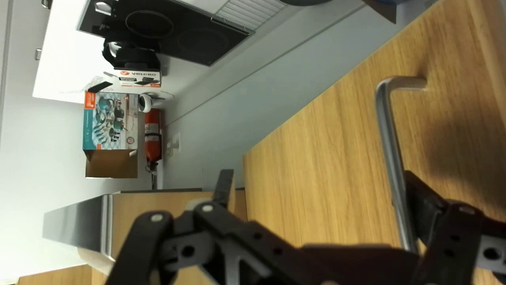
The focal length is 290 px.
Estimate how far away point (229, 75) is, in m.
1.224
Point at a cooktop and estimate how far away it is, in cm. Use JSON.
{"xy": [169, 28], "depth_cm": 96.4}
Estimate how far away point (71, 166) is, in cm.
148.7
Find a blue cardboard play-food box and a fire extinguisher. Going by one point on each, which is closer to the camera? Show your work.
Blue cardboard play-food box: pixel (111, 108), depth ≈ 143.2 cm
Fire extinguisher: pixel (151, 141), depth ≈ 168.5 cm
Comparison: 143.2 < 168.5
Closer: blue cardboard play-food box
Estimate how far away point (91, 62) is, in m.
1.147
